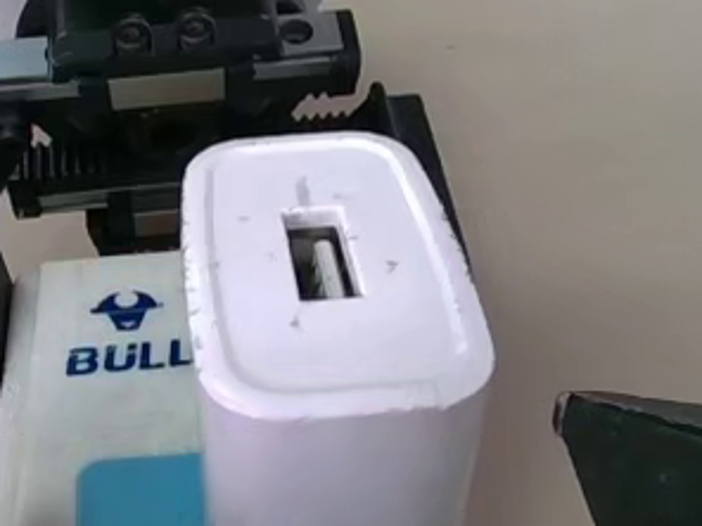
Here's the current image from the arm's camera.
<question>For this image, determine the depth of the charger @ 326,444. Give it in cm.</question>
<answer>The range from the camera to the charger @ 326,444 is 7.2 cm.</answer>
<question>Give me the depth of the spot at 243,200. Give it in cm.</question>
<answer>Seen from the camera, the spot at 243,200 lies at a depth of 9.1 cm.</answer>
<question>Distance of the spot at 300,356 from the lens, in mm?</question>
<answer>The z-distance from the camera to the spot at 300,356 is 75 mm.</answer>
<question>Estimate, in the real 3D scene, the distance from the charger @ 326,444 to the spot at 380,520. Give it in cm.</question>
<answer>The 3D distance between the charger @ 326,444 and the spot at 380,520 comes to 1.1 cm.</answer>
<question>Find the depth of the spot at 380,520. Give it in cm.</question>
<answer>The spot at 380,520 is at a depth of 7.9 cm.</answer>
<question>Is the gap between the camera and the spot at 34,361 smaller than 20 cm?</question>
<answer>Yes.</answer>
